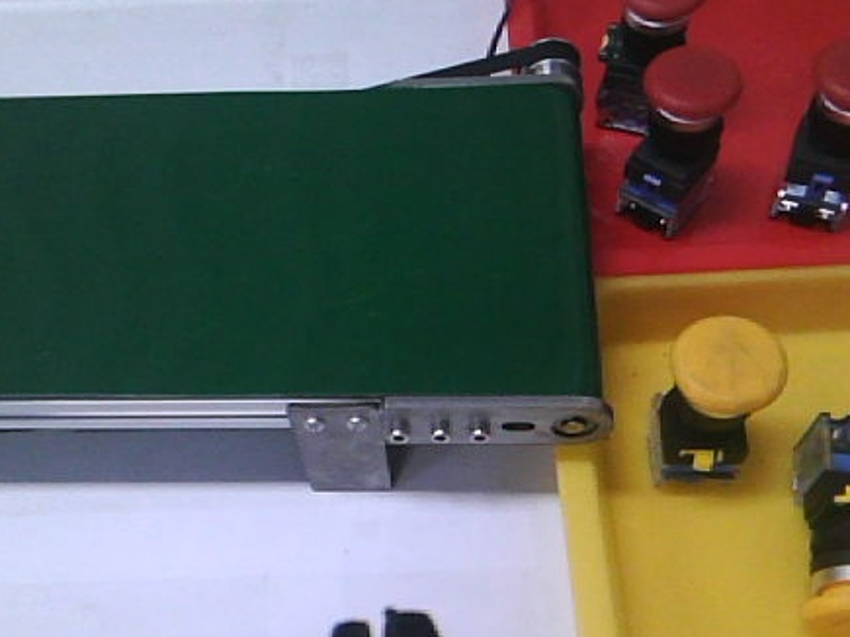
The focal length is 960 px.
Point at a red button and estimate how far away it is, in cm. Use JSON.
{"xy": [690, 83], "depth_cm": 38.5}
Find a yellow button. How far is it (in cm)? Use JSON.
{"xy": [729, 366], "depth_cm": 32.5}
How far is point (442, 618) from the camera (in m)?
0.374
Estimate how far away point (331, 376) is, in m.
0.346
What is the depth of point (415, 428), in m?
0.347
